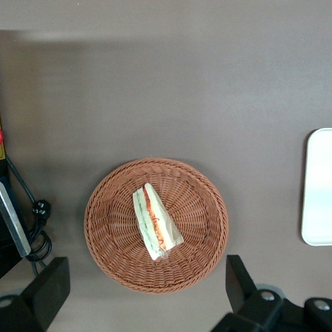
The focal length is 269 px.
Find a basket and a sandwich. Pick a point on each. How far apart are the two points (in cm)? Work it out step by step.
Basket: at (194, 259), depth ≈ 59.4 cm
Sandwich: at (156, 222), depth ≈ 50.1 cm
Gap across the image ≈ 12.7 cm
Depth gap = 59.4 - 50.1 = 9.3 cm
Total distance = √(gap across the image² + depth gap²) = √(12.7² + 9.3²) = 15.7 cm
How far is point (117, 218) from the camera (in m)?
0.588
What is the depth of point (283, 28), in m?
0.531
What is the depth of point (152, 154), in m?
0.573
